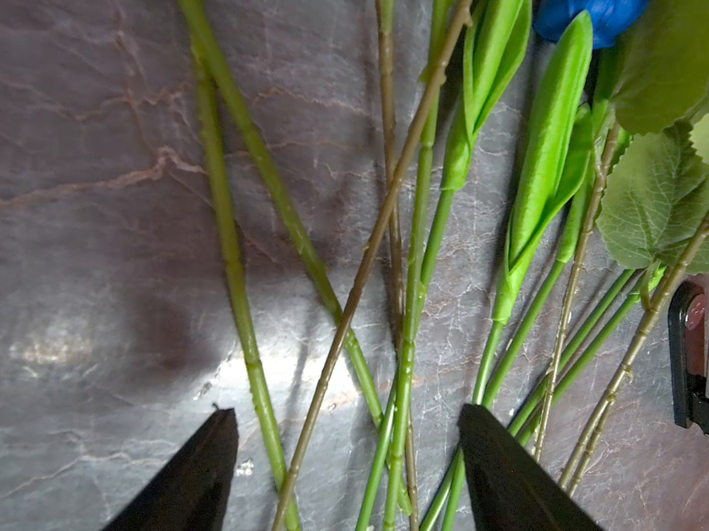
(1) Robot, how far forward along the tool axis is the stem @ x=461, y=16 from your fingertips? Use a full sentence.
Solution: Along where the gripper points, the separation between its tips and the stem @ x=461, y=16 is 5.5 centimeters.
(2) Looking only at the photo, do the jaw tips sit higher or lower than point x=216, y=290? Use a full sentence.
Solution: In the photo, the jaw tips appear lower than point x=216, y=290.
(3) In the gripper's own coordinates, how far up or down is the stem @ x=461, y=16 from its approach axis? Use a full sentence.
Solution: The up/down offset of the stem @ x=461, y=16 from the tool axis, in the end effector's frame, is 10.0 centimeters up.
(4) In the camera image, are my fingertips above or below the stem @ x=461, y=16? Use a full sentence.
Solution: In the camera image, the fingertips are below the stem @ x=461, y=16.
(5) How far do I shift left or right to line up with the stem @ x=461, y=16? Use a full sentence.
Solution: With respect to the gripper tips, the lateral displacement of the stem @ x=461, y=16 is 3.4 centimeters right.
